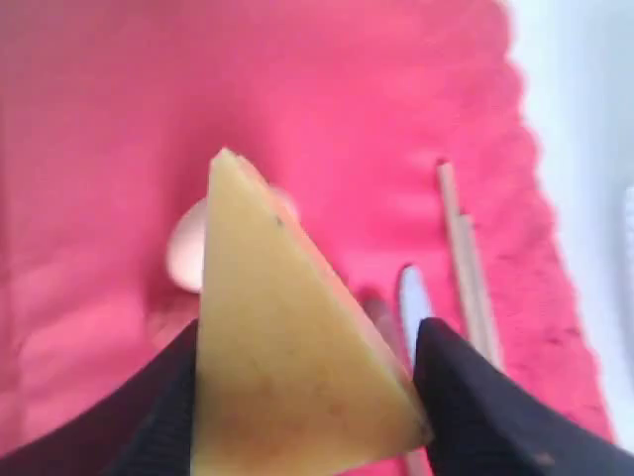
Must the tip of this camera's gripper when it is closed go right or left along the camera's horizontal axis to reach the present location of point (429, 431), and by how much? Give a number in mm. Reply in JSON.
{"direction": "right", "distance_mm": 21}

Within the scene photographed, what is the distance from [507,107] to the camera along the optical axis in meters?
0.273

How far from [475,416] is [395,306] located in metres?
0.165

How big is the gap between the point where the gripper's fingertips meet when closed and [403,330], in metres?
0.131

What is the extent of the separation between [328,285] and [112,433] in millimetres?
43

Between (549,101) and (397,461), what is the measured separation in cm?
21.7

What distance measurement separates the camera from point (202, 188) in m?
0.240

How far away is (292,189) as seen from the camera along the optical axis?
248 millimetres

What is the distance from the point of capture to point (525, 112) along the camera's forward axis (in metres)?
0.286

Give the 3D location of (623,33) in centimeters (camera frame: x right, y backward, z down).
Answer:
(19.4, -31.0, -11.7)

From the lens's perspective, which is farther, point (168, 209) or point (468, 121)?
point (468, 121)

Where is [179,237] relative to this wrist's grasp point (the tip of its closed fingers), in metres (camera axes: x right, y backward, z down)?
(-0.059, -0.088, -0.026)

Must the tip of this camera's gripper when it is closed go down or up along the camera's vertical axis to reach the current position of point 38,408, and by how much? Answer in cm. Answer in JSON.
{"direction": "down", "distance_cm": 4.6}

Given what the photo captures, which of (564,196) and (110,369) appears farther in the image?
(564,196)

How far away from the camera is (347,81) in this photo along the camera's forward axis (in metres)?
0.265

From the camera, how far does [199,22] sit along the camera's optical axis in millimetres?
257

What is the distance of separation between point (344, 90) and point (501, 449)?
0.718ft

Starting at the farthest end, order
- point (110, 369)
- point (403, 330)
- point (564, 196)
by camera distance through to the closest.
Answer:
point (564, 196)
point (403, 330)
point (110, 369)

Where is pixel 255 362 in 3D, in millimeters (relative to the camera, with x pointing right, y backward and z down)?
(-11, -91, 27)

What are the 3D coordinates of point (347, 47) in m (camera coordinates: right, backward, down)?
(0.018, -0.269, -0.094)

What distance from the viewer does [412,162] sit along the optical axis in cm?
26.2

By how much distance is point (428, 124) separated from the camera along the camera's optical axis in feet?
0.877

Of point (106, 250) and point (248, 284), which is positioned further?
point (106, 250)

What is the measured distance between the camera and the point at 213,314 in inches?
3.64

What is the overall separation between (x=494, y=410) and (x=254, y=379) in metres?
0.042

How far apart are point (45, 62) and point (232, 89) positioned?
9.0cm

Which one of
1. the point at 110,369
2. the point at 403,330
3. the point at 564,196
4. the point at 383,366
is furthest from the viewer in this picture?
the point at 564,196
